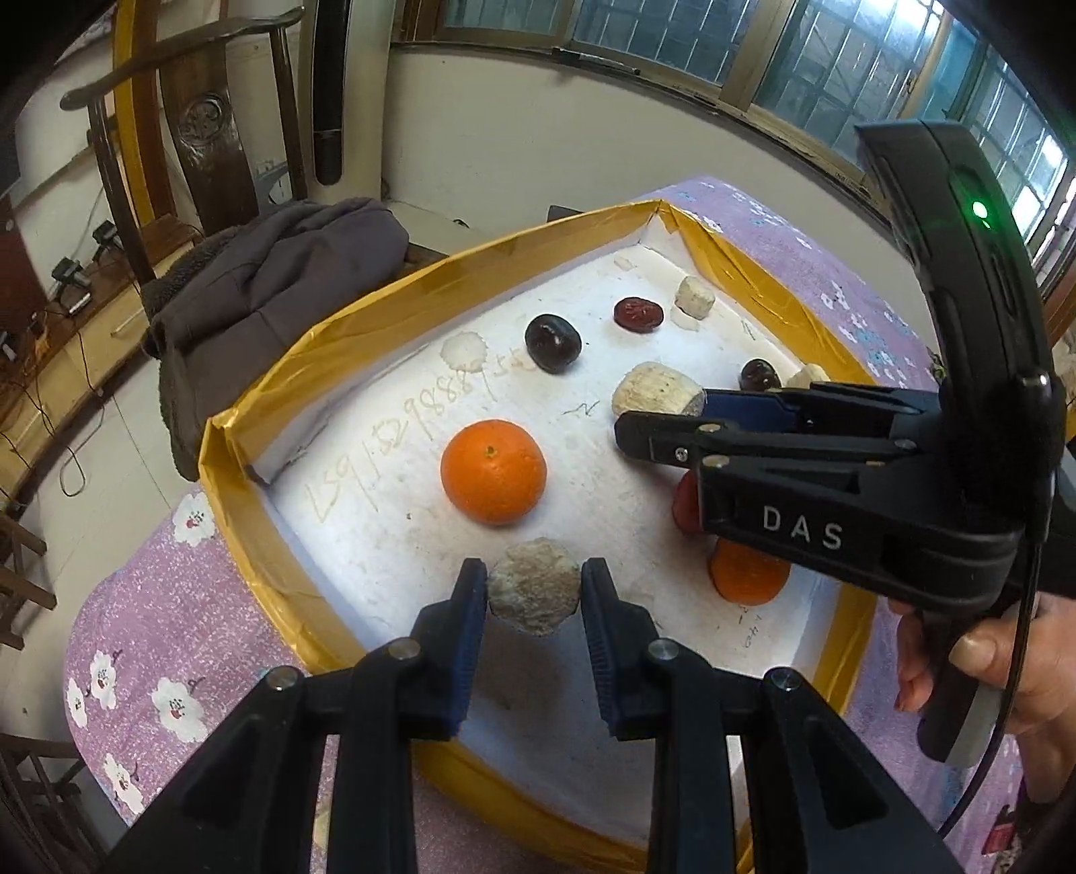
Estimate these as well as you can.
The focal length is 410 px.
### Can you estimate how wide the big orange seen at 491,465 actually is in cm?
3.4

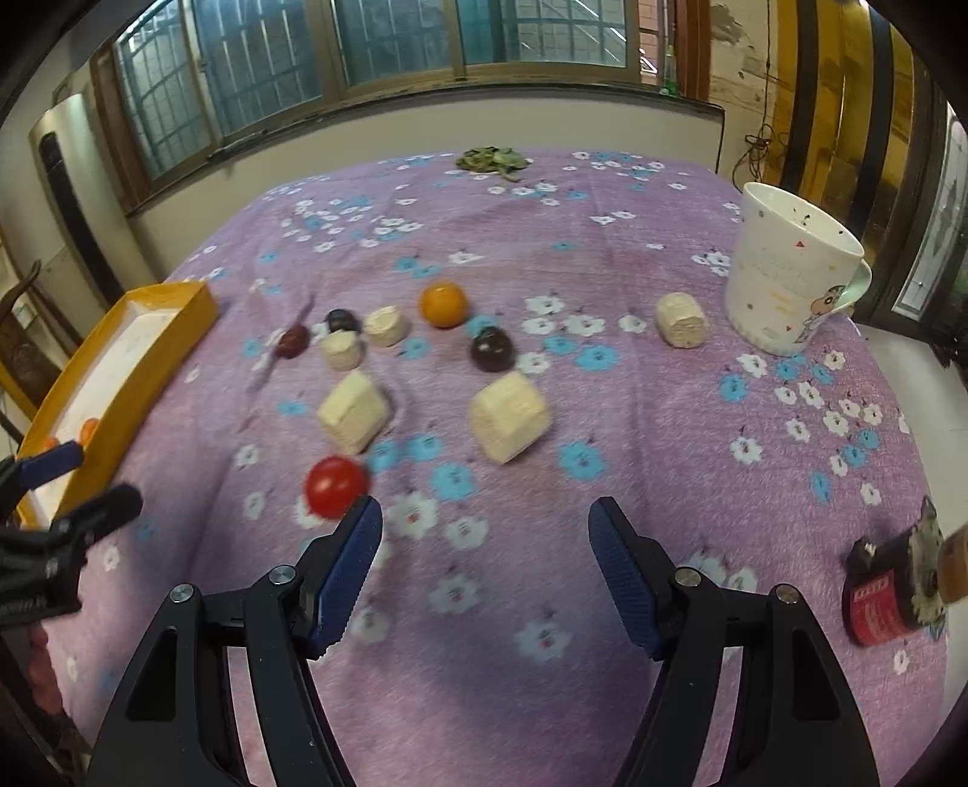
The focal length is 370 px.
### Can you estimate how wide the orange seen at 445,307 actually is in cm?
3.1

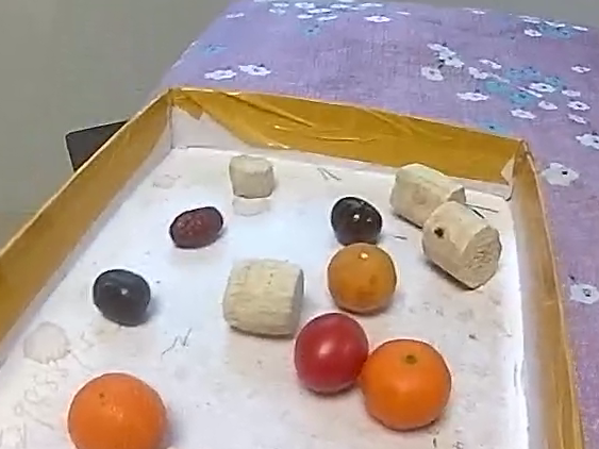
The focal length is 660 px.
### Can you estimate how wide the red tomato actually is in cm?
2.8

